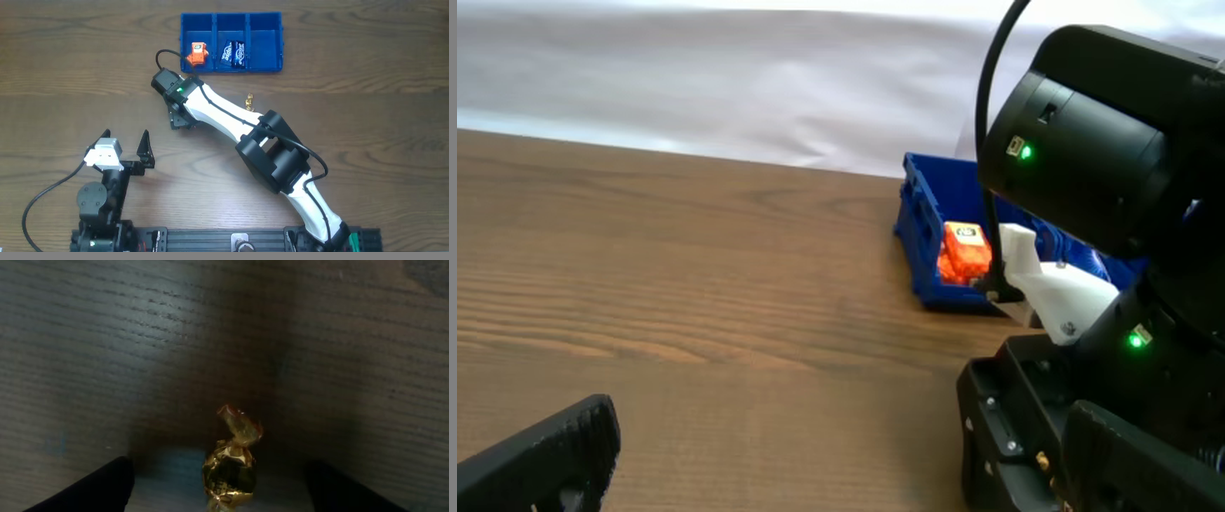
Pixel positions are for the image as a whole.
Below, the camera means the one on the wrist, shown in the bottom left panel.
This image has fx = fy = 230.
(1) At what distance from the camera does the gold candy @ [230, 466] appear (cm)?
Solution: In this image, the depth of the gold candy @ [230, 466] is roughly 8.1 centimeters.
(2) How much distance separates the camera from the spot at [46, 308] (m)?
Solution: From the viewpoint of this photo, the spot at [46, 308] is 0.082 meters away.
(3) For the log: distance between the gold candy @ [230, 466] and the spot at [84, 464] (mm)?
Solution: Going straight from the gold candy @ [230, 466] to the spot at [84, 464] covers 67 millimeters.
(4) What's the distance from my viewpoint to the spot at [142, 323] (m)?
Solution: The spot at [142, 323] sits 0.083 meters from the camera.
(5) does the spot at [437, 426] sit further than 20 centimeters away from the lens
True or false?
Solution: False
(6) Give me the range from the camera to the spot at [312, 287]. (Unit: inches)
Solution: Seen from the camera, the spot at [312, 287] lies at a depth of 3.0 inches.
